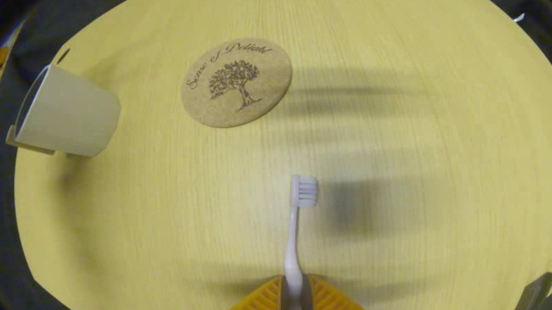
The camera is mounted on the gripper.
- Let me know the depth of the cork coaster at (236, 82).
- 162 millimetres.
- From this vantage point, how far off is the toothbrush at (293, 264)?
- 126 millimetres.
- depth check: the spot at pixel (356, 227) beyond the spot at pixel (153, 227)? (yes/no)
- No.
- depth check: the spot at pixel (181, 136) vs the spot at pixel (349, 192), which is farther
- The spot at pixel (181, 136).
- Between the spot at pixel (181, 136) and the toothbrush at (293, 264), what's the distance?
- 132 millimetres.
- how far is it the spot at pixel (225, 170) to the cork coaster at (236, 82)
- 75 millimetres.
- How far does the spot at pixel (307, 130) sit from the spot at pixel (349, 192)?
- 53 millimetres.
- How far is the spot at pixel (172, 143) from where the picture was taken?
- 165 millimetres.
